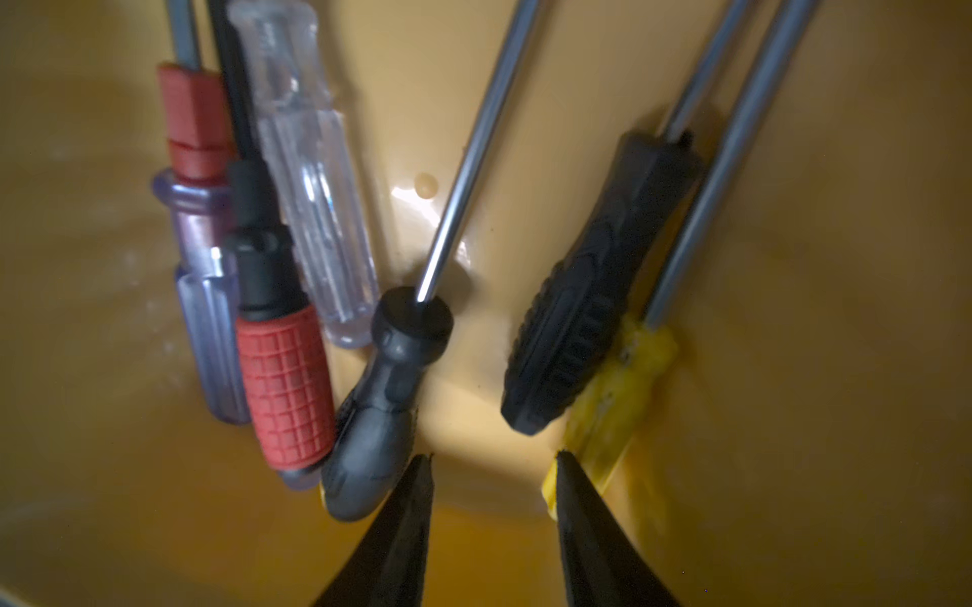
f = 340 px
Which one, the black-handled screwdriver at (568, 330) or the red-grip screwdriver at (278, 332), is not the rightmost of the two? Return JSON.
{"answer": "the red-grip screwdriver"}
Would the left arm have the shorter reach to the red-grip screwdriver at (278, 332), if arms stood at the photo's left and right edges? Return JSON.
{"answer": "yes"}
